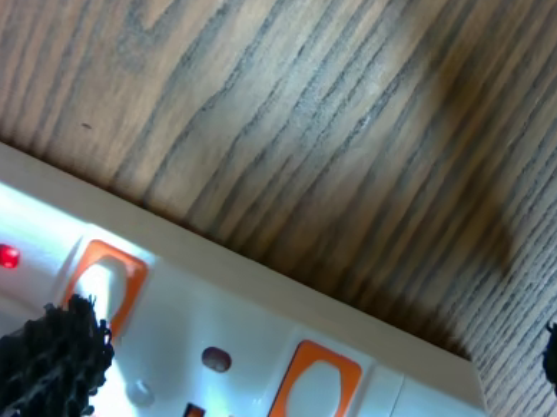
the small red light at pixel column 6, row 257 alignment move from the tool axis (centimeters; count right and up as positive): -8, 1
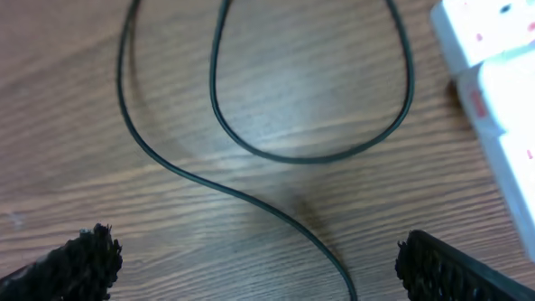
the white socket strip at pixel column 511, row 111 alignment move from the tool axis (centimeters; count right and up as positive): 14, 1
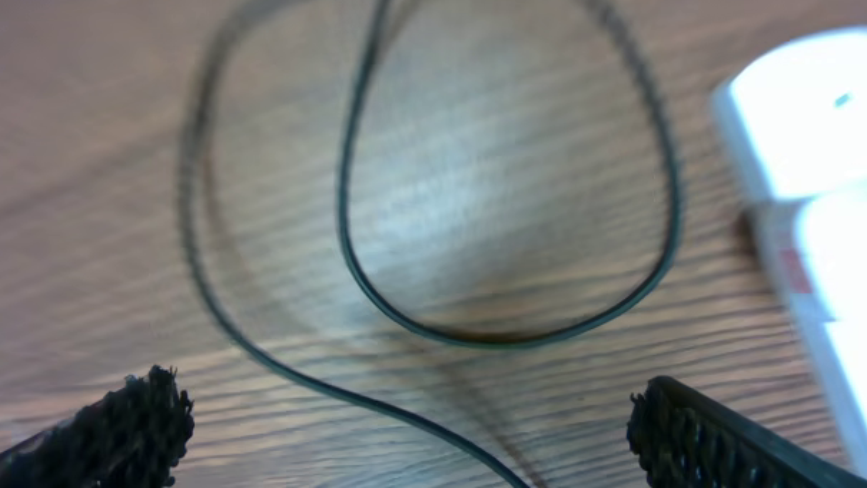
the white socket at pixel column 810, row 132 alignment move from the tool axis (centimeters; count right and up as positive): 16, 3
